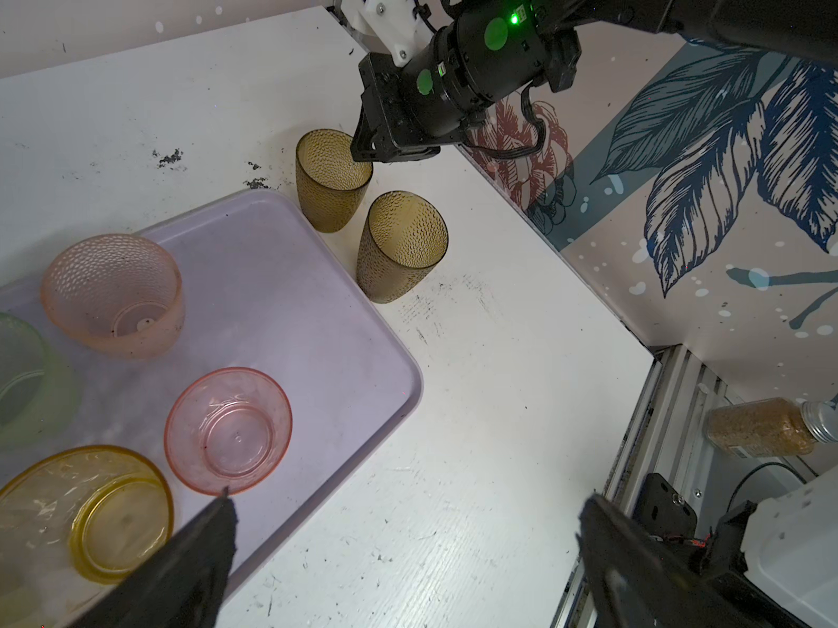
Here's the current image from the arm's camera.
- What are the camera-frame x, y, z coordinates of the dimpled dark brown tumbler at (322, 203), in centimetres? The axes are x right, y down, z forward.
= [-8.2, -9.4, 34.4]
